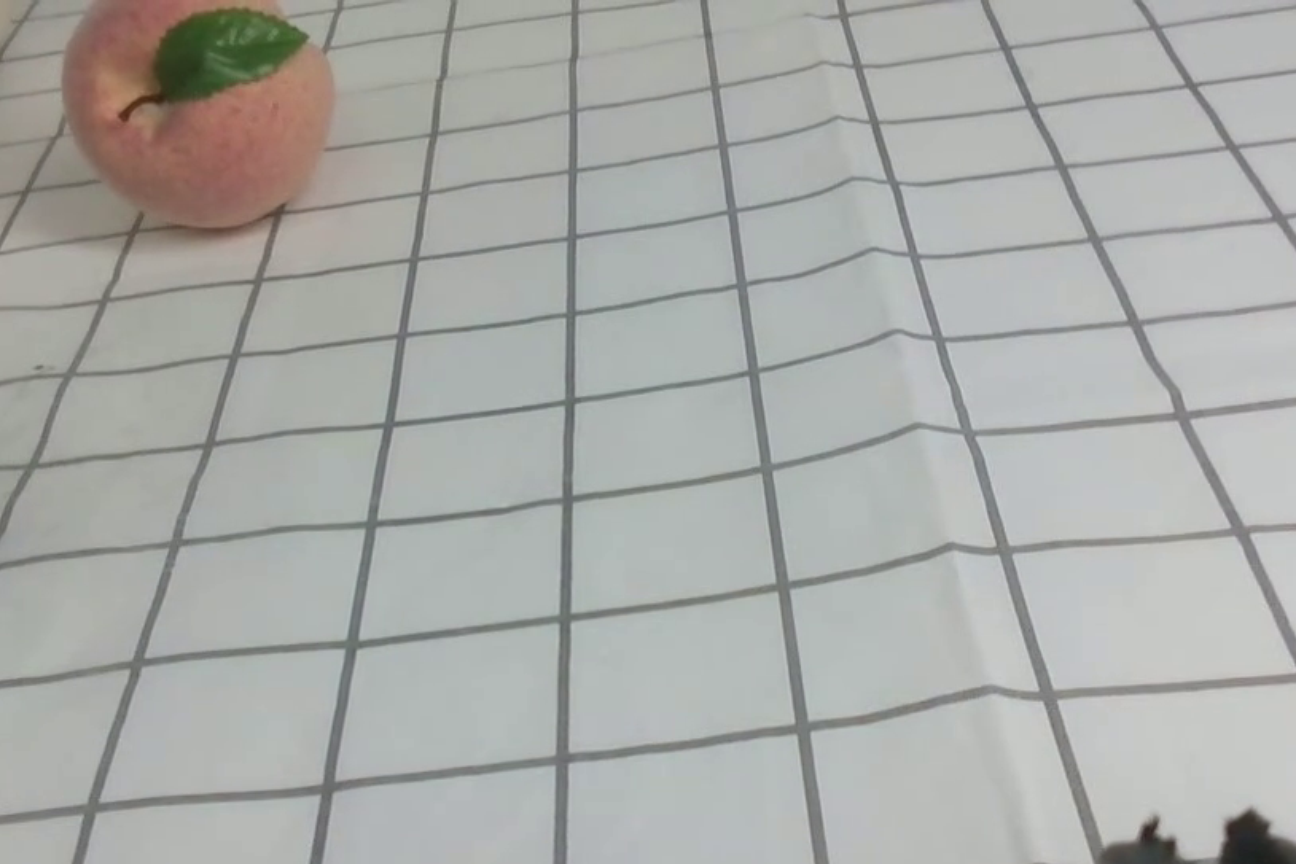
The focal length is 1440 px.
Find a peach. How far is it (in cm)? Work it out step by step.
Position in the image: (206, 156)
Opposite edges: (66, 114), (331, 114)
Span in pixels = 331 − 66 = 265 px
True span ≈ 7.7 cm
Distance from the camera = focal length × true span ÷ span in pixels = 1440 × 7.7 ÷ 265 = 41.8 cm
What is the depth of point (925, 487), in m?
0.33
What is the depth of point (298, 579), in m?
0.34
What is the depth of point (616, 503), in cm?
33.8
